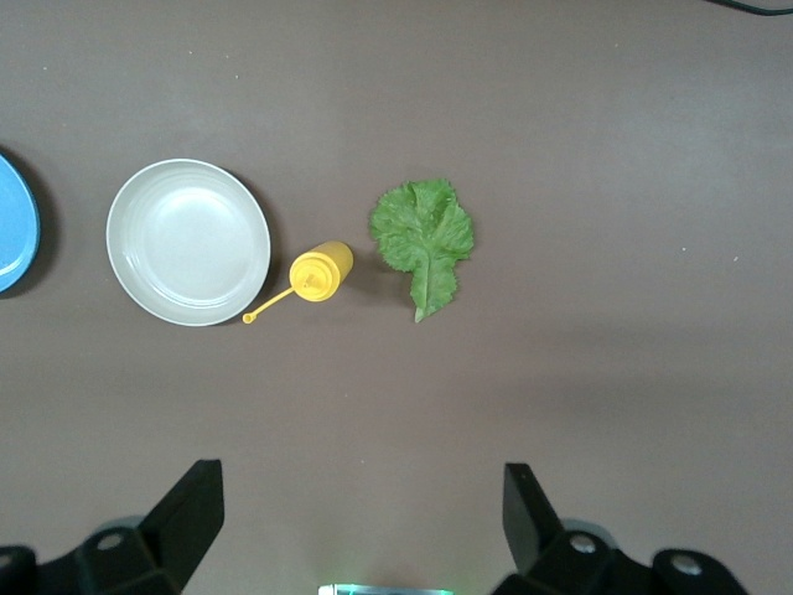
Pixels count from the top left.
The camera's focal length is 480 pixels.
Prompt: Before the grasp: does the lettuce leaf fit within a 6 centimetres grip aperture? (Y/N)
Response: N

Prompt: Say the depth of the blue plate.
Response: Roughly 57.1 centimetres.

